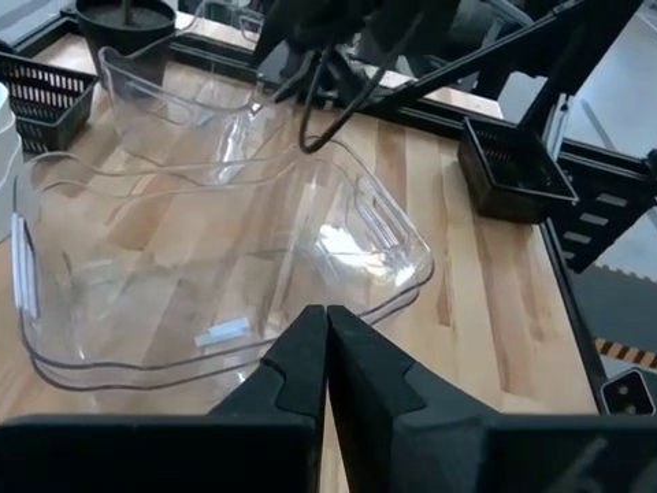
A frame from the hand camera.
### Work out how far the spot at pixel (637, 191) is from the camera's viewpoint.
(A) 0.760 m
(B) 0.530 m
A

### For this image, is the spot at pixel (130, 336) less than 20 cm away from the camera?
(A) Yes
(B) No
B

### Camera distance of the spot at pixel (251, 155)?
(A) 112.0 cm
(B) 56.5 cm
B

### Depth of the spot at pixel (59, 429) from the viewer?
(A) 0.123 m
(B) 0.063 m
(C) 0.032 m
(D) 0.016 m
C

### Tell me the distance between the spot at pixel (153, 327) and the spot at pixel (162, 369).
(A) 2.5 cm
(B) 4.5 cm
B

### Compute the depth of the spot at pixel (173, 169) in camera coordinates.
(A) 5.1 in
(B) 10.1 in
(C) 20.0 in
C

